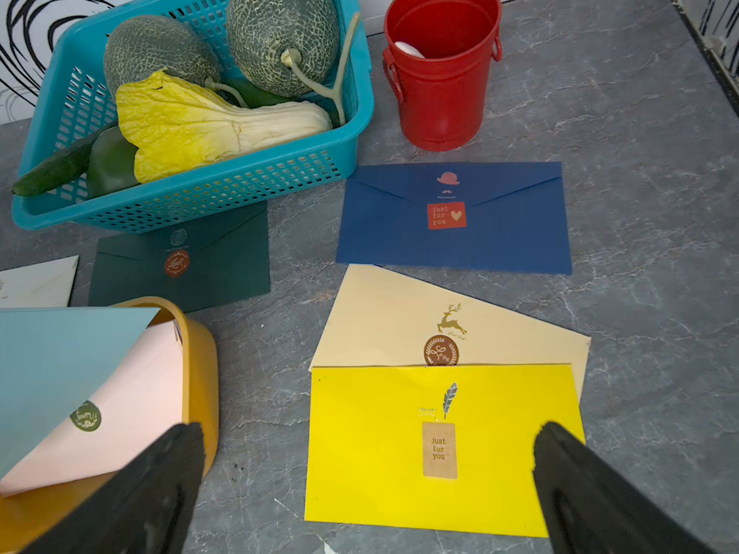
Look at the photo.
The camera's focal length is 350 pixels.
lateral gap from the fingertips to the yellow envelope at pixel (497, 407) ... Right by 0.106 m
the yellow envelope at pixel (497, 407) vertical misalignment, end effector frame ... Down by 0.152 m
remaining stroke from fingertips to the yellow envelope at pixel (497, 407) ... 0.136 m
